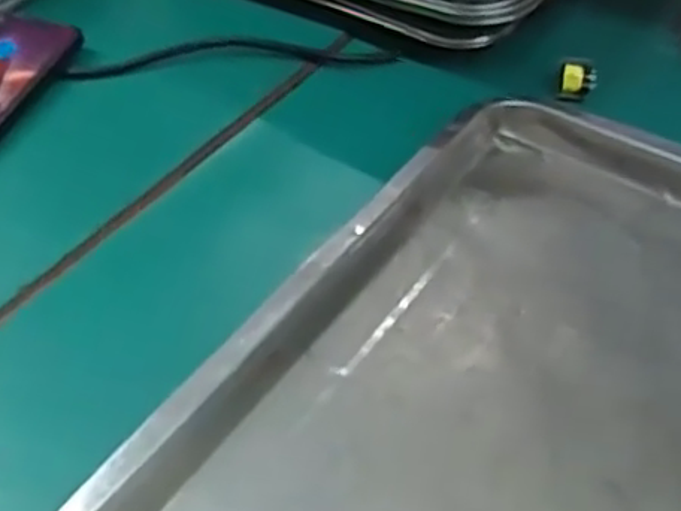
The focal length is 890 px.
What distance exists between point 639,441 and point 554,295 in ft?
0.310

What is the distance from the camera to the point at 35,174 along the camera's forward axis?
543mm

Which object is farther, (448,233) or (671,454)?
(448,233)

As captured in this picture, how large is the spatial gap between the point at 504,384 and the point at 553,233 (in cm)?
10.6

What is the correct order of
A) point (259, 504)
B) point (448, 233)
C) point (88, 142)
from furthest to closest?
point (88, 142)
point (448, 233)
point (259, 504)

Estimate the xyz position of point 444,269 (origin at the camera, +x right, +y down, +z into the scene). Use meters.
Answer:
(0.055, 0.007, 0.462)

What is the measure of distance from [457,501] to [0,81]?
38.2cm

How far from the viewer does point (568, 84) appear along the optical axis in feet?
1.785

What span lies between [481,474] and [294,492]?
0.080 m

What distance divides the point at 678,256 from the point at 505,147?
0.118 metres

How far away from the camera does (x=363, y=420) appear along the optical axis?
396 mm

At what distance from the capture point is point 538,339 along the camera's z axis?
0.437 metres

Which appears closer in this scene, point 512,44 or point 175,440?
point 175,440

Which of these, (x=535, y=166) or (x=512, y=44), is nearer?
(x=535, y=166)

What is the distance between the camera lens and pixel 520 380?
0.420m

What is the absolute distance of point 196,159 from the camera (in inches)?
20.82

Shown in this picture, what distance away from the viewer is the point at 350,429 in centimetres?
39.2

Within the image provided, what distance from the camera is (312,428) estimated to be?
0.390 m

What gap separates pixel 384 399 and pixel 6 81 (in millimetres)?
324

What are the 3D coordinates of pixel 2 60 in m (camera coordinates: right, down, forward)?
(-0.208, -0.122, 0.584)

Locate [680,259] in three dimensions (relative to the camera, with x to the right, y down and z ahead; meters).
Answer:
(0.182, 0.002, 0.461)

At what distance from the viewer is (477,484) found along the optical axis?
382 millimetres

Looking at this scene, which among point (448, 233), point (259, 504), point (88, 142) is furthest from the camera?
point (88, 142)
